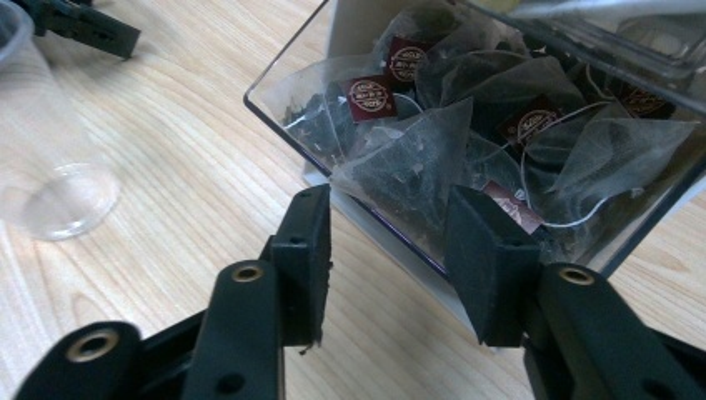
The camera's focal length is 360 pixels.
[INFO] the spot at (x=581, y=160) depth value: 10 cm
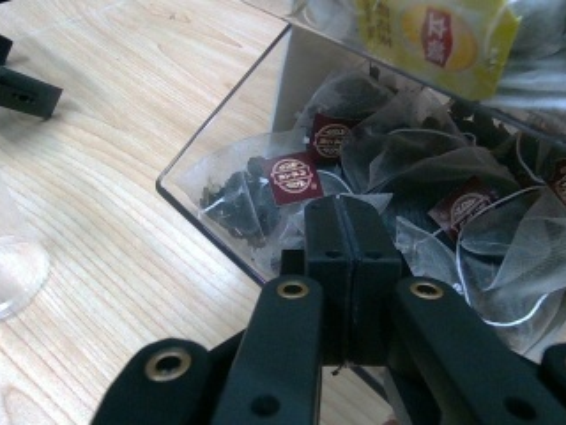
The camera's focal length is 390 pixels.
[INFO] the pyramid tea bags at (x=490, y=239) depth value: 12 cm
